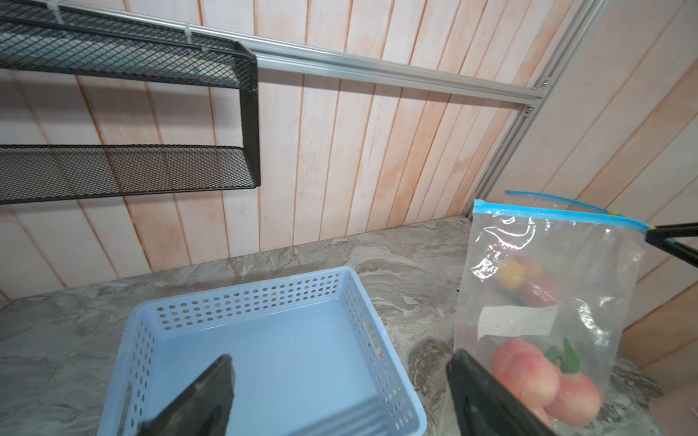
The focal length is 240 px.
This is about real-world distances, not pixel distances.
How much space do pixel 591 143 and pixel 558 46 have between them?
0.740 feet

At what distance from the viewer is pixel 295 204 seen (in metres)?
0.530

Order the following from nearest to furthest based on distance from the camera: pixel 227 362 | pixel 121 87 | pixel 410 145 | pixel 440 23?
pixel 227 362 → pixel 121 87 → pixel 440 23 → pixel 410 145

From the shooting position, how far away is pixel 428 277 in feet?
1.932

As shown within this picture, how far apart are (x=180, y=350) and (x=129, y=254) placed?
0.188 m

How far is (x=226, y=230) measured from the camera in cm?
48.7

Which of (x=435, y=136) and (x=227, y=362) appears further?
(x=435, y=136)

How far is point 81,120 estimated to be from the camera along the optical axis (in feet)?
0.986

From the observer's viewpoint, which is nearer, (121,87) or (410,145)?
(121,87)

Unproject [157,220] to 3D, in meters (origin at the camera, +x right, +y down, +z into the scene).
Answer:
(-0.312, -0.004, 0.412)

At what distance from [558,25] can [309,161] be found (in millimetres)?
626

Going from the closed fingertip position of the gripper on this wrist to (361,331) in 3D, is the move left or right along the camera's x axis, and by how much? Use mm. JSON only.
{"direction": "right", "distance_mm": 33}

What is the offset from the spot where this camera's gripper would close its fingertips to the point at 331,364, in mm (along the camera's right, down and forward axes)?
(-19, 168, 307)

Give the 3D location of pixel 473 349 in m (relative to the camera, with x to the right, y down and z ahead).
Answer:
(0.174, 0.157, 0.323)

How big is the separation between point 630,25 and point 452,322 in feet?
2.191

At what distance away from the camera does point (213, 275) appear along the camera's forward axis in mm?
489

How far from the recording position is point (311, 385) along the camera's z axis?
1.229 ft

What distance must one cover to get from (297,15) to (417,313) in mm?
526

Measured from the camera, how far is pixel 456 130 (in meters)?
0.612

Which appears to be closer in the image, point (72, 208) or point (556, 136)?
point (72, 208)

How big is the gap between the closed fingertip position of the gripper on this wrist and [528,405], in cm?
33.9

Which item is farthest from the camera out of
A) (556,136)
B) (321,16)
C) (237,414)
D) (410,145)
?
(556,136)

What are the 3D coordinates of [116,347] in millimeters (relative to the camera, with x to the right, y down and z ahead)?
(-341, 177, 368)

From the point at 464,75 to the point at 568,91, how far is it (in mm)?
304

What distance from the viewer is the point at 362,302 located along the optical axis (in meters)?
0.415

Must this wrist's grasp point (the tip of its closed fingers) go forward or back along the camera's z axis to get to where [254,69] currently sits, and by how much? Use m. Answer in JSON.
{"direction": "forward", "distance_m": 0.136}

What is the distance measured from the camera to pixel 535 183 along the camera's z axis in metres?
0.670
